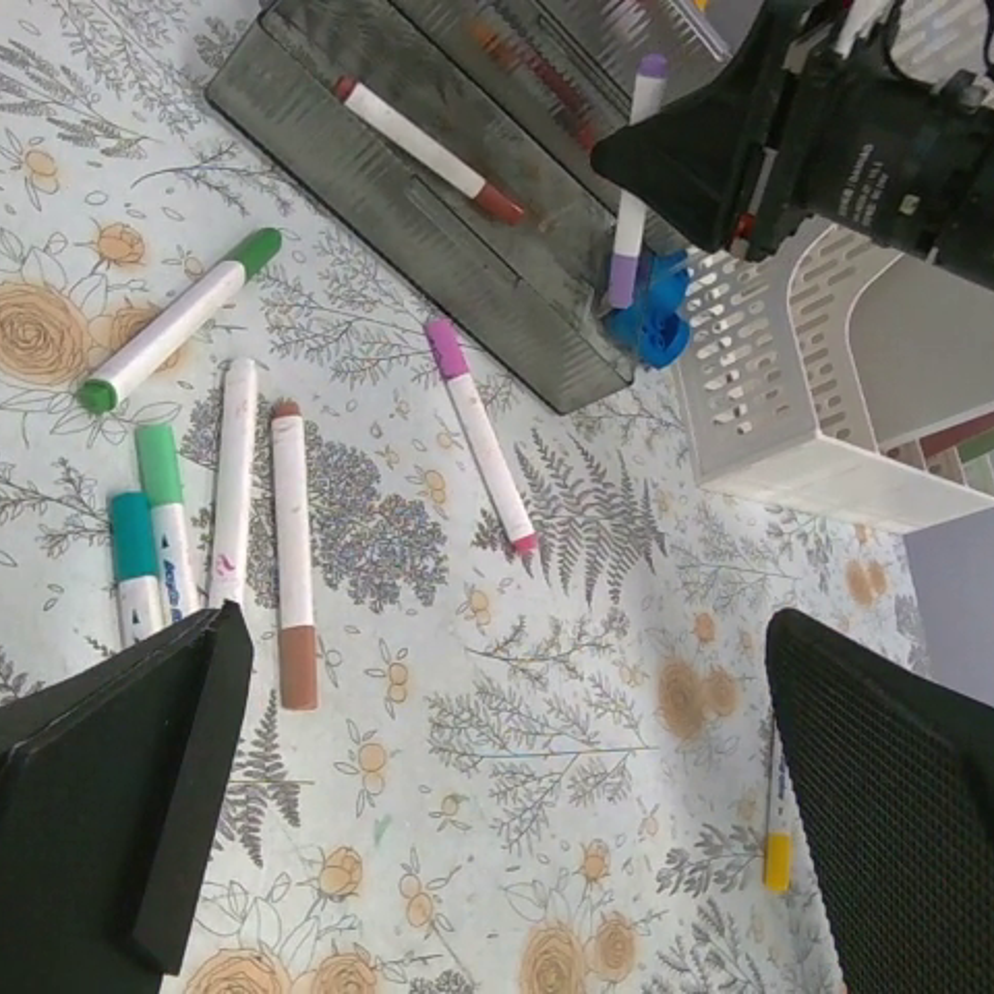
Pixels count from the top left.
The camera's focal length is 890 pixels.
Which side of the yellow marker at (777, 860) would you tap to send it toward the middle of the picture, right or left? right
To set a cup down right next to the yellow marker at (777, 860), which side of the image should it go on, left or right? right
